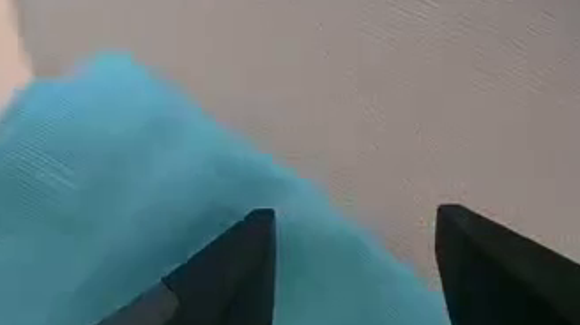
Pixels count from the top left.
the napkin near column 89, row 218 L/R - left
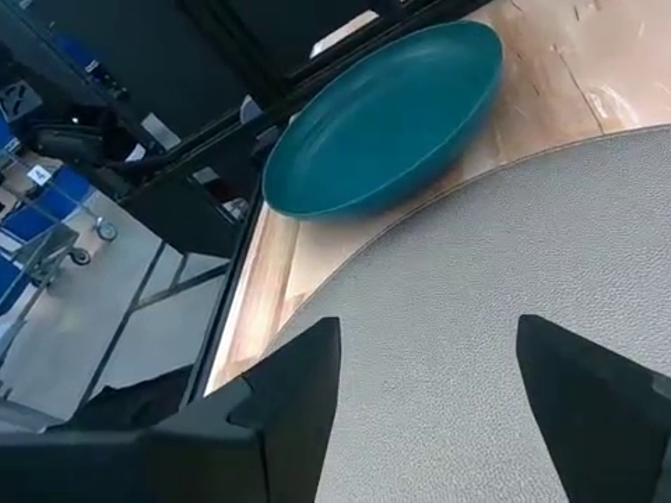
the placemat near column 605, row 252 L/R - right
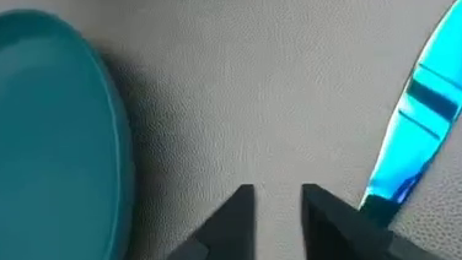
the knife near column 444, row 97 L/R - right
